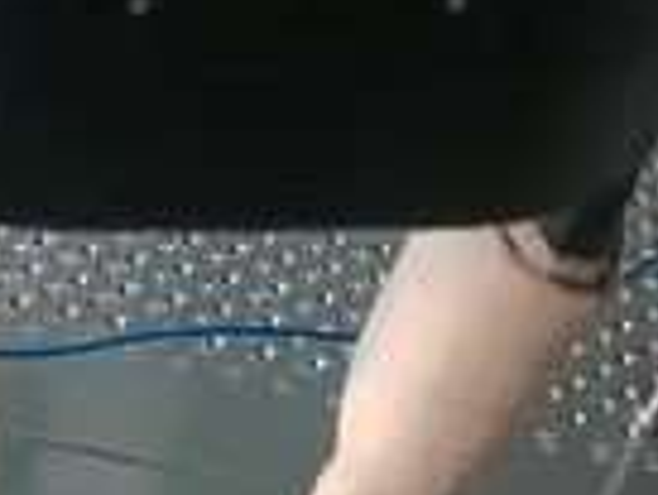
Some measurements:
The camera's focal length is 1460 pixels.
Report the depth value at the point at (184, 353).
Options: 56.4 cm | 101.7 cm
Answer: 56.4 cm
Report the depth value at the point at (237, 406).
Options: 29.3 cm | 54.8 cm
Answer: 54.8 cm
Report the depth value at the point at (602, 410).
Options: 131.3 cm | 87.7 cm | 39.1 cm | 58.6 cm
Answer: 58.6 cm
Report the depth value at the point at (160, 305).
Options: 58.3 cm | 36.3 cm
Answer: 58.3 cm
